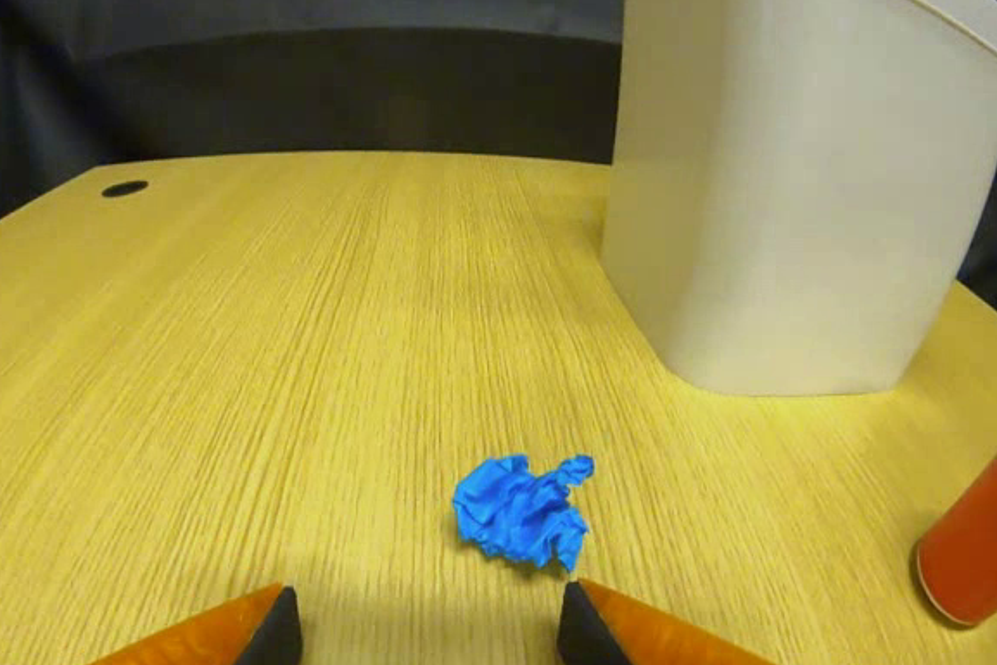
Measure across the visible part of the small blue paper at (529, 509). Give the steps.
True span ≈ 4.2 cm
Endpoints: (453, 500), (580, 515)
Span in pixels = √((580 − 453)² + (515 − 500)²) = 128 px
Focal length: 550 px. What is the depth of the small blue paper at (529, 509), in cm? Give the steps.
Distance from the camera = focal length × true span ÷ span in pixels = 550 × 4.2 ÷ 128 = 18.0 cm
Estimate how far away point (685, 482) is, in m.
0.200
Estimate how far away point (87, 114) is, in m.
0.544
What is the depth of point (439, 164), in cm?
55.5
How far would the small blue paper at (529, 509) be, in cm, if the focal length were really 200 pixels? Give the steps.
Distance from the camera = focal length × true span ÷ span in pixels = 200 × 4.2 ÷ 128 = 6.6 cm
